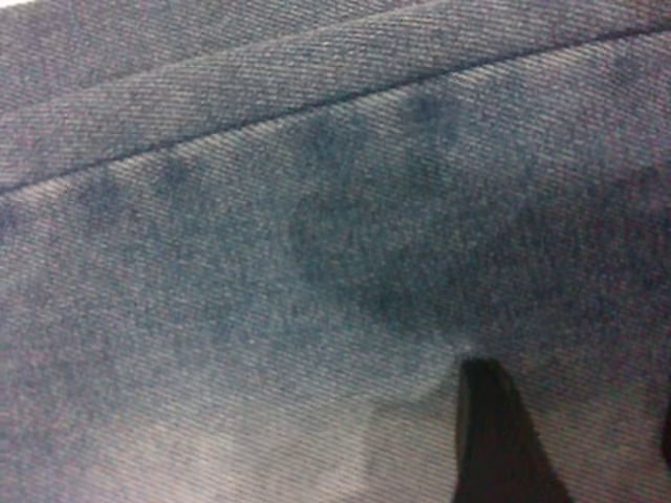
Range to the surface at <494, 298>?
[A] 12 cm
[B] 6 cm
A
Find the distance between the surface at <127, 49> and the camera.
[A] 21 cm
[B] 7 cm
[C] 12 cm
C
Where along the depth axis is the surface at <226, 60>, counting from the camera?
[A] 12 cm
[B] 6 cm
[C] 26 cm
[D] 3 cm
A
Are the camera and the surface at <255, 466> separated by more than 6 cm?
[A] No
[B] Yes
B
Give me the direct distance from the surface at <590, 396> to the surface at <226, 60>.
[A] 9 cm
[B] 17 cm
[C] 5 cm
A
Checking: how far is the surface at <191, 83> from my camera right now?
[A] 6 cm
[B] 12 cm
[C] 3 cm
B
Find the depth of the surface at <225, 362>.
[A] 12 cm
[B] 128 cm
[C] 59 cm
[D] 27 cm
A
